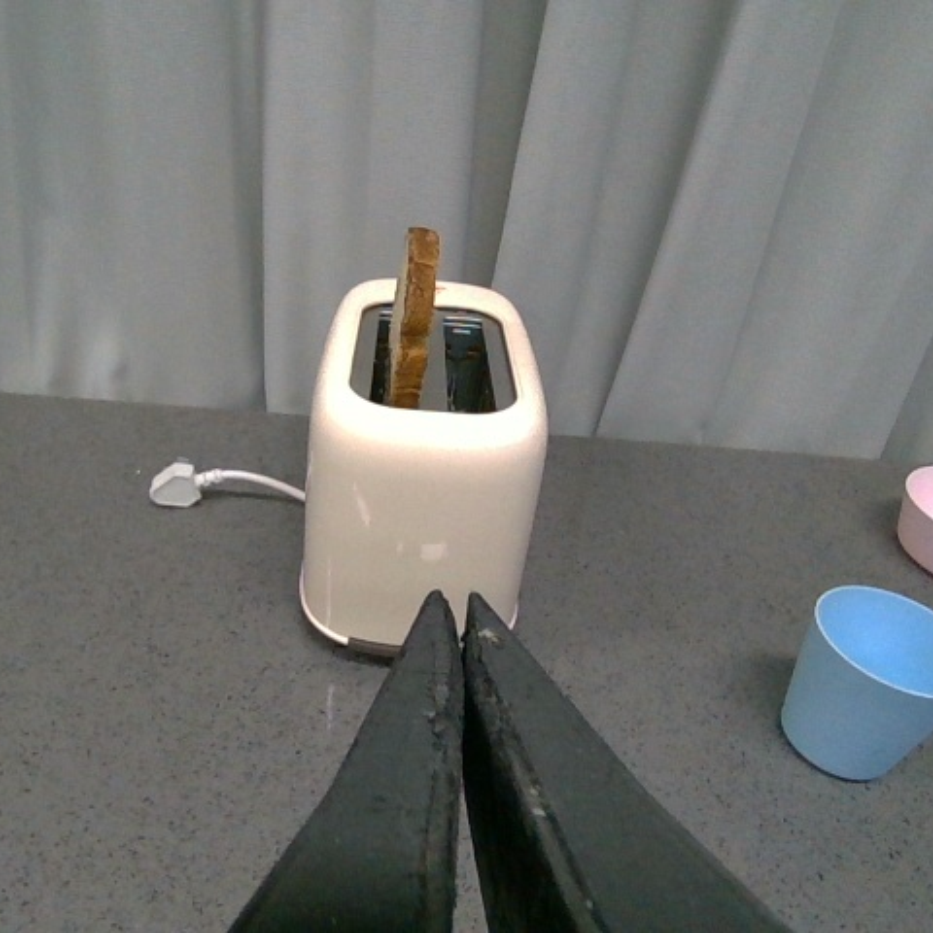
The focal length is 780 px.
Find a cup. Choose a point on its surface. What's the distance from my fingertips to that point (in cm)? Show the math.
Where the fingertips would meet: at (440, 641), depth: about 10.2 cm
Cup: at (846, 724), depth: about 39.3 cm
Ahead = object depth - fingertip depth = 39.3 - 10.2 = 29.1 cm
Right of the fingertips: about 23.4 cm
Down from the fingertips: about 10.5 cm
Straight-line distance = sqrt(ahead^2 + right^2 + down^2) = sqrt(29.1^2 + 23.4^2 + 10.5^2) = 38.8 cm
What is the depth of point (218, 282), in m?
0.664
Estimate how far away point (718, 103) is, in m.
0.535
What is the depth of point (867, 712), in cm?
38.1
